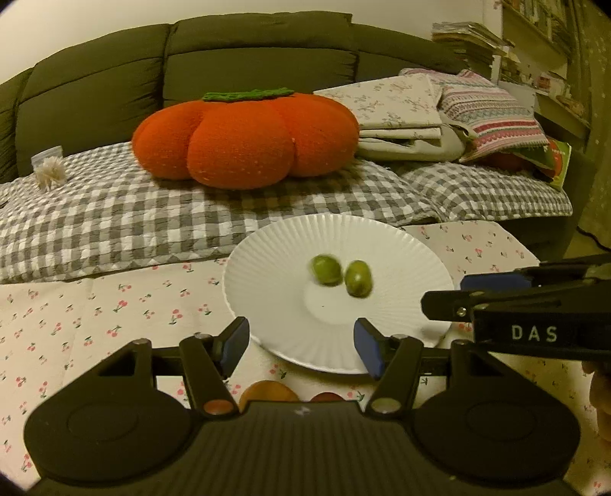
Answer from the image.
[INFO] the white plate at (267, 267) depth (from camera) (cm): 28
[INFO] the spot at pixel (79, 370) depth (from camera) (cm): 18
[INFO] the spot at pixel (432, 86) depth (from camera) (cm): 52
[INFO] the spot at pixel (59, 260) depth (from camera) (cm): 26
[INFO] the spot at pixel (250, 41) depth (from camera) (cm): 65
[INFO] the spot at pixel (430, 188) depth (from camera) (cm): 48
